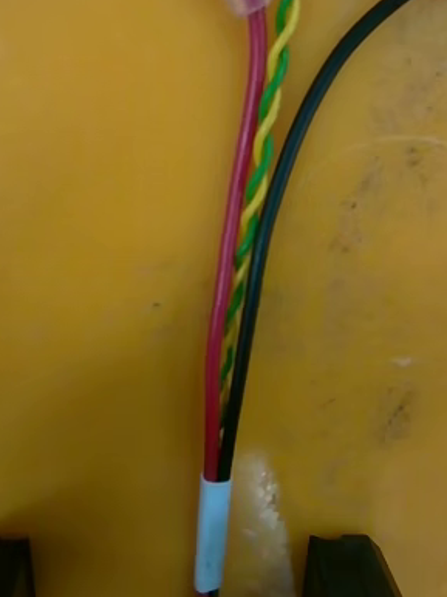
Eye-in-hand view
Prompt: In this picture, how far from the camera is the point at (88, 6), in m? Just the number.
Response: 0.065

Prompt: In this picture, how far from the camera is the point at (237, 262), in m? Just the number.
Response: 0.079

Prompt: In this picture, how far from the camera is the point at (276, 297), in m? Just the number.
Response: 0.083

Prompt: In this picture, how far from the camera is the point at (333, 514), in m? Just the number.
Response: 0.101

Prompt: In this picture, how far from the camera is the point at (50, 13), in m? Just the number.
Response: 0.064

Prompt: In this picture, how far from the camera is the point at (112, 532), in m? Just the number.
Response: 0.099

